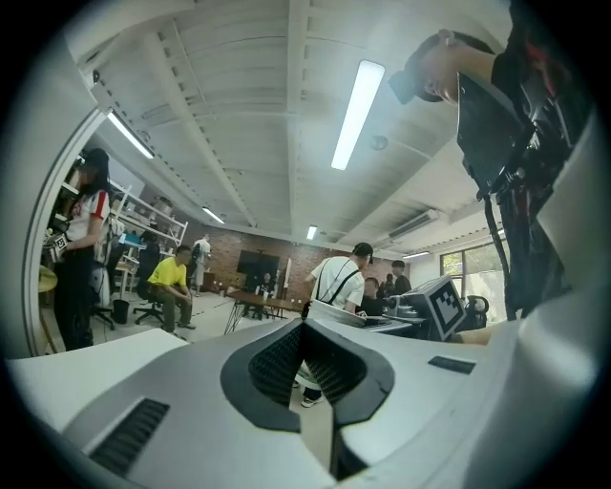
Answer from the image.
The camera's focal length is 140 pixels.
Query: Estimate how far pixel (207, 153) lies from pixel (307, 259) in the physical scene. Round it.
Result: roughly 4.21 m
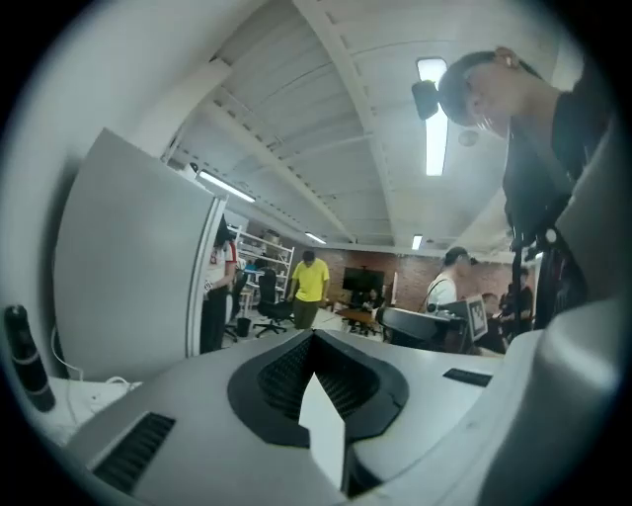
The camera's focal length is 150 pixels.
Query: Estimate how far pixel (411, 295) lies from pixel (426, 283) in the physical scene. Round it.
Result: roughly 0.62 m
